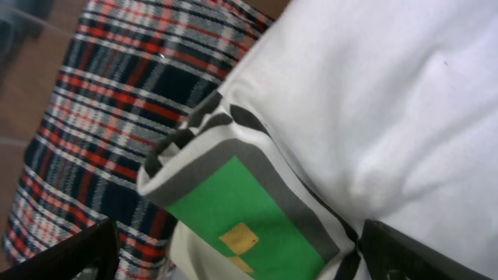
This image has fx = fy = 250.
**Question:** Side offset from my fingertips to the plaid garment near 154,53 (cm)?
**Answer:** Maybe 5.6 cm to the left.

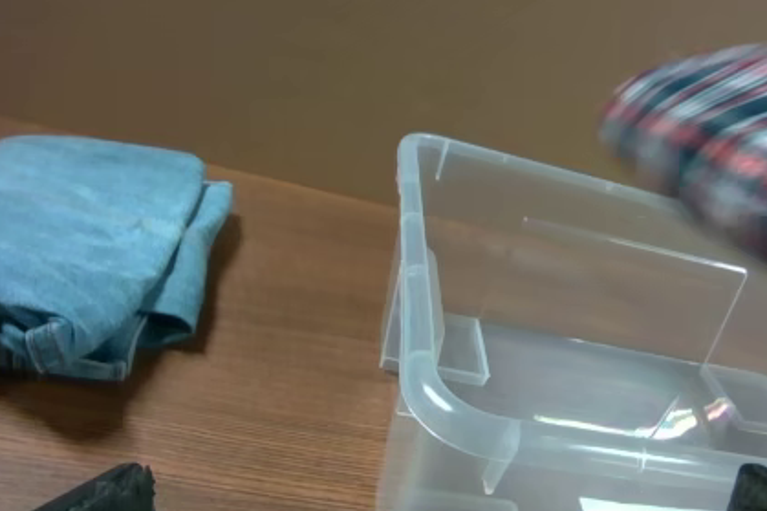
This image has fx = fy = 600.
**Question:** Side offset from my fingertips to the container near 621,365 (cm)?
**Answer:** Maybe 13.9 cm to the right.

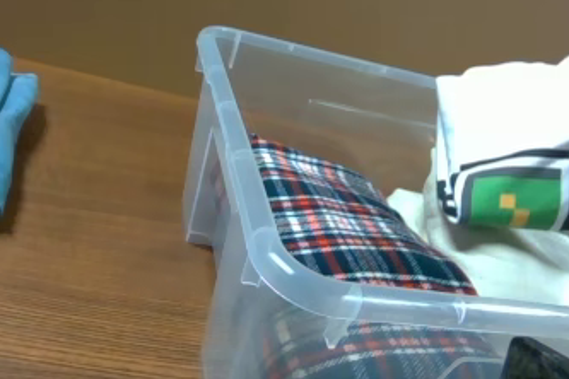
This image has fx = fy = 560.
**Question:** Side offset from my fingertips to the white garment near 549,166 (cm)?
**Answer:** Maybe 19.2 cm to the right.

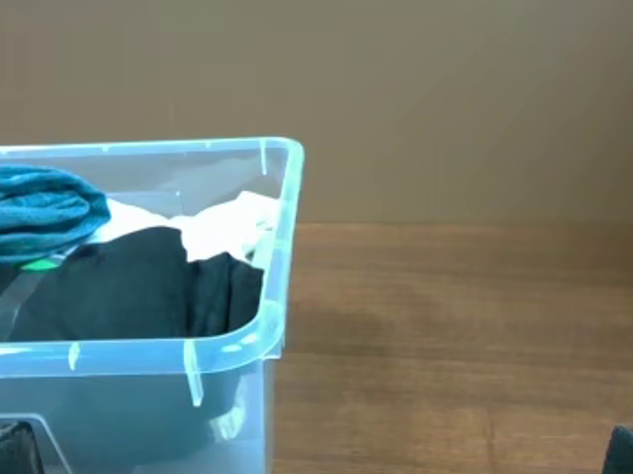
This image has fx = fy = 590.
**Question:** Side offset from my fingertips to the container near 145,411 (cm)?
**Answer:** Maybe 7.6 cm to the left.

